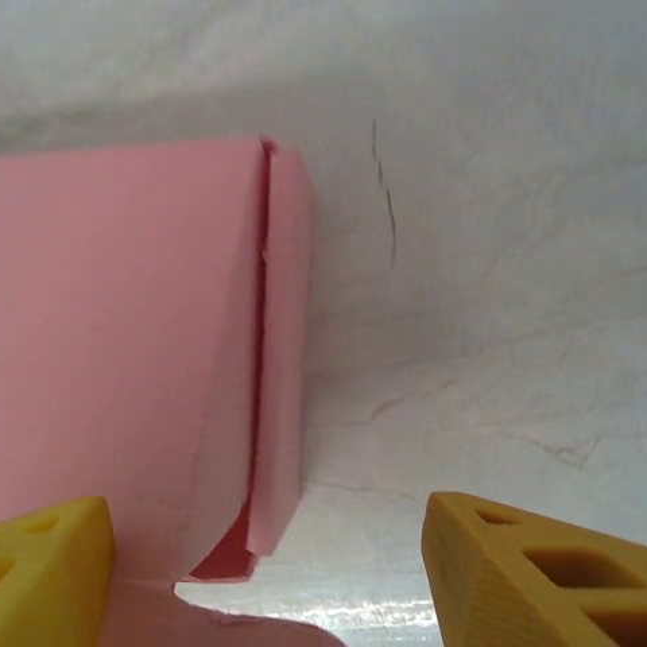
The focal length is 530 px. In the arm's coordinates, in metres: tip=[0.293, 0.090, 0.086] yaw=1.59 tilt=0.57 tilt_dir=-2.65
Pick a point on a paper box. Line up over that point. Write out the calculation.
Paper box: at (35, 337)
Spot straight below the gripper: (333, 446)
Error right in the picture: about -0.057 m
Error up in the picture: about 0.034 m
Picture right, in the arm's axes = (cos(yaw), sin(yaw)) = (cos(1.59), sin(1.59)) = (-0.019, 1.000)
Picture up, in the arm's axes = (-sin(yaw), cos(yaw)) = (-1.000, -0.019)
Move = error right * picture right + error up * picture up = -0.057 * (-0.019, 1.000) + 0.034 * (-1.000, -0.019) = (-0.033, -0.058) m
New position = tip + move = (0.293, 0.090) + (-0.033, -0.058) = (0.260, 0.032) m
Length of the move = sqrt((-0.033)^2 + (-0.058)^2) = 0.067 m
Lined up to begin with (within 0.02 m)? 0.067 >= 0.02, so no
